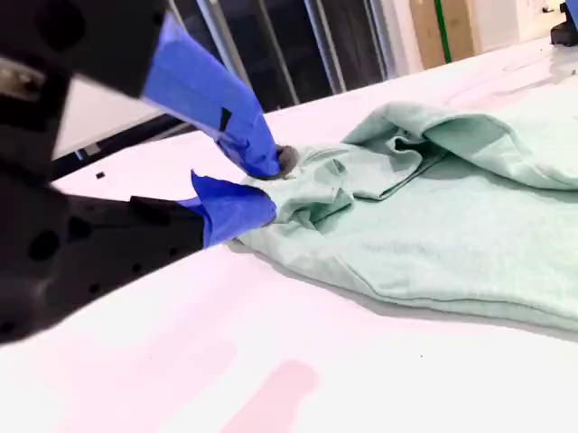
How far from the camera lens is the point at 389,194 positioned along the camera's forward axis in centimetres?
6.7

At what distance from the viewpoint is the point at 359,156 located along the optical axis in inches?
3.14

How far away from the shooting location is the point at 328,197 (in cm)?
6.7

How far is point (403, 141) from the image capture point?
7.2 cm

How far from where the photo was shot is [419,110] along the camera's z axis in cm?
6.8

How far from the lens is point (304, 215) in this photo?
0.07 m

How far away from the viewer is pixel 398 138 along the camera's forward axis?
0.07m

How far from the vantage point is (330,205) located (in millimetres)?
68

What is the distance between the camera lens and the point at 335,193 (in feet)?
0.22
